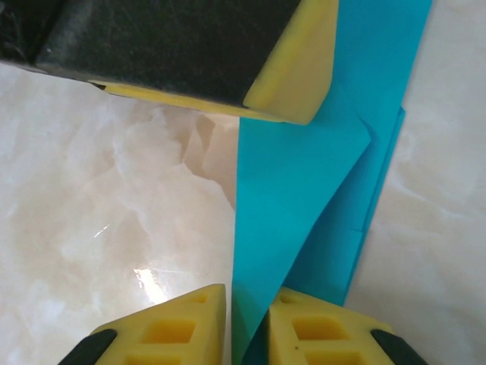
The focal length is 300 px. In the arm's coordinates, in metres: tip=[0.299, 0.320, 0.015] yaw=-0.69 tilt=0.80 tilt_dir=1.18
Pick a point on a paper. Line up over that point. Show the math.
Paper: pixel (296, 198)
Spot straight below the gripper: (245, 298)
Offset right in the picture ≈ 0.018 m
Offset up in the picture ≈ 0.032 m
Picture right, in the arm's axes = (cos(yaw), sin(yaw)) = (cos(-0.69), sin(-0.69)) = (0.771, -0.637)
Picture up, in the arm's axes = (-sin(yaw), cos(yaw)) = (0.637, 0.771)
Move = offset right * picture right + offset up * picture up = 0.018 * (0.771, -0.637) + 0.032 * (0.637, 0.771) = (0.034, 0.013) m
New position = tip + move = (0.299, 0.320) + (0.034, 0.013) = (0.333, 0.333) m
Distance to move = sqrt(0.034^2 + 0.013^2) = 0.036 m
Already lined up (within 0.02 m)? 0.036 >= 0.02, so no
